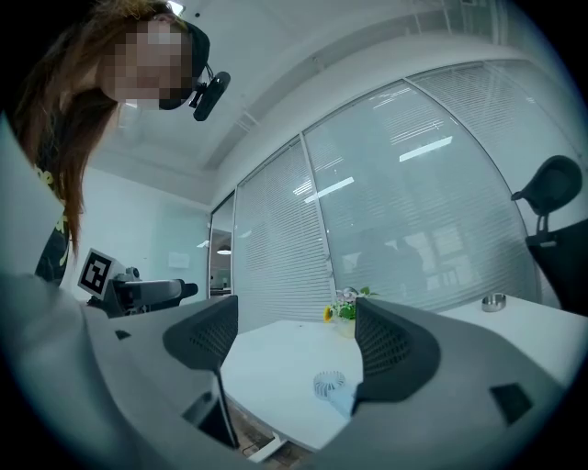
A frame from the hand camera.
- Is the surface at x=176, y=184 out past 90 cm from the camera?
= yep
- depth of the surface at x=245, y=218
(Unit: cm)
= 142.8
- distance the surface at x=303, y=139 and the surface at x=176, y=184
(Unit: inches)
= 91.0
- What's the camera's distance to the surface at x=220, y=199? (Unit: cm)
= 202.5
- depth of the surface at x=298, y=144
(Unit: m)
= 1.186
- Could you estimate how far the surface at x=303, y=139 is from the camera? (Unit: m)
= 1.125
